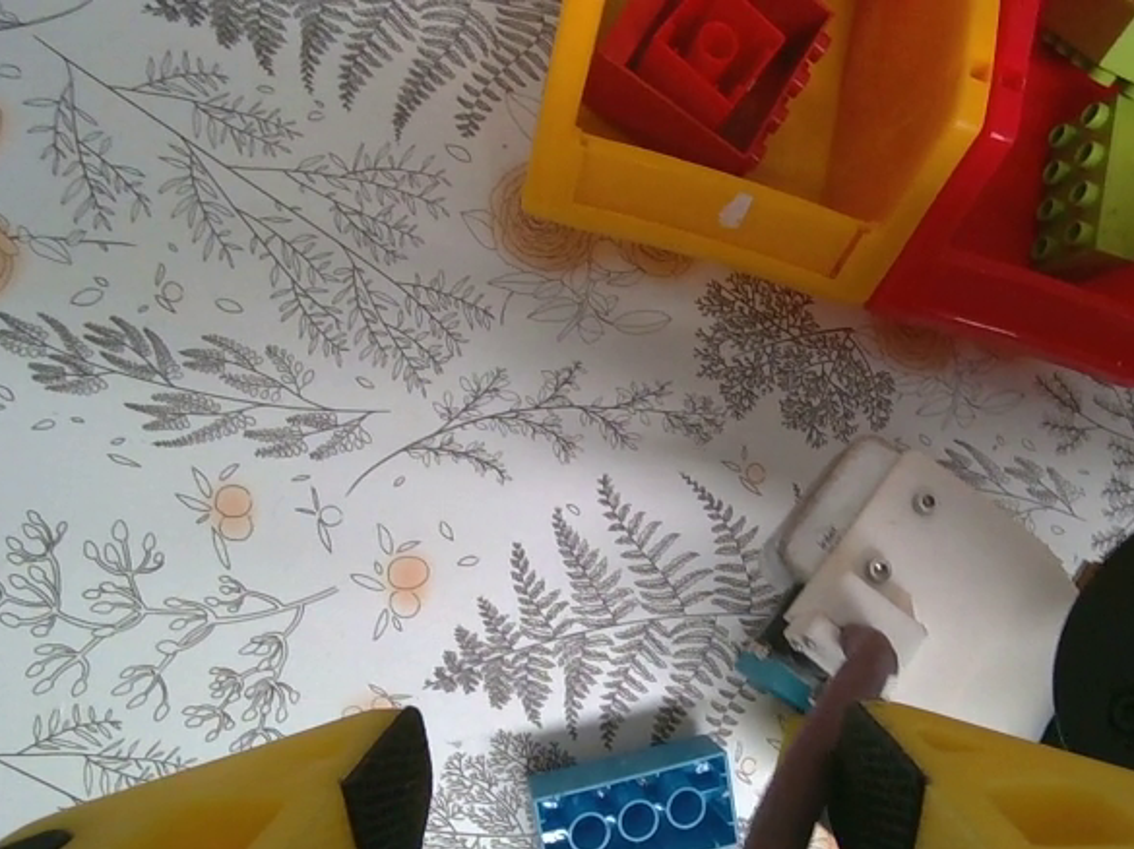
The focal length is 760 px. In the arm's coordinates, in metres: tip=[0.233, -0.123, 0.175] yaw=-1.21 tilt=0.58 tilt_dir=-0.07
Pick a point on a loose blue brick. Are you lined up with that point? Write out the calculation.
Loose blue brick: at (634, 818)
Where the gripper would land: (500, 603)
Gap right in the image ≈ 0.041 m
Gap up in the image ≈ -0.068 m
Image right, in the arm's axes = (cos(yaw), sin(yaw)) = (cos(-1.21), sin(-1.21)) = (0.353, -0.936)
Image up, in the arm's axes = (-sin(yaw), cos(yaw)) = (0.936, 0.353)
Move = gap right × image right + gap up × image up = 0.041 × (0.353, -0.936) + (-0.068) × (0.936, 0.353) = (-0.049, -0.062) m
New position = tip + move = (0.233, -0.123) + (-0.049, -0.062) = (0.184, -0.185) m
Distance to move = √((-0.049)² + (-0.062)²) = 0.079 m
Lined up (within 0.02 m)? 0.079 ≥ 0.02, so no
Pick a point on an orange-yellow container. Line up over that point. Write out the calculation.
Orange-yellow container: at (689, 204)
Where the gripper would land: (500, 603)
Gap right in the image ≈ 0.054 m
Gap up in the image ≈ 0.124 m
Image right, in the arm's axes = (cos(yaw), sin(yaw)) = (cos(-1.21), sin(-1.21)) = (0.353, -0.936)
Image up, in the arm's axes = (-sin(yaw), cos(yaw)) = (0.936, 0.353)
Move = gap right × image right + gap up × image up = 0.054 × (0.353, -0.936) + 0.124 × (0.936, 0.353) = (0.135, -0.007) m
New position = tip + move = (0.233, -0.123) + (0.135, -0.007) = (0.368, -0.130) m
Distance to move = √(0.135² + (-0.007)²) = 0.135 m
Lined up already (within 0.02 m)? 0.135 ≥ 0.02, so no
